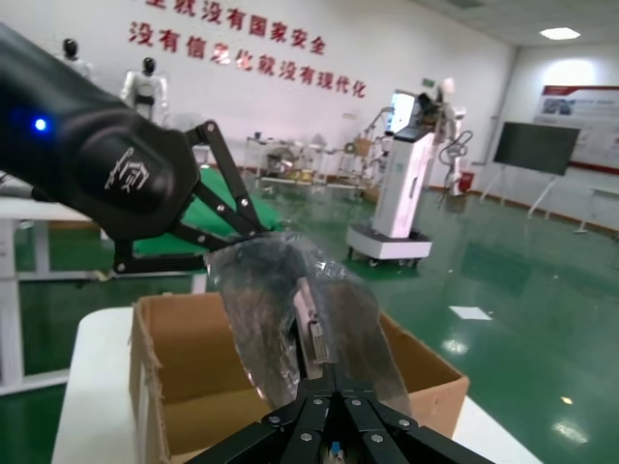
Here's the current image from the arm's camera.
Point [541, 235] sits 238.0 inches from the camera.
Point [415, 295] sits 114.6 inches from the camera.
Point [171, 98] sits 218.4 inches from the camera.
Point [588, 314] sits 124.2 inches from the camera.
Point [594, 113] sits 264.3 inches from the camera.
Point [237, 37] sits 223.2 inches from the camera.
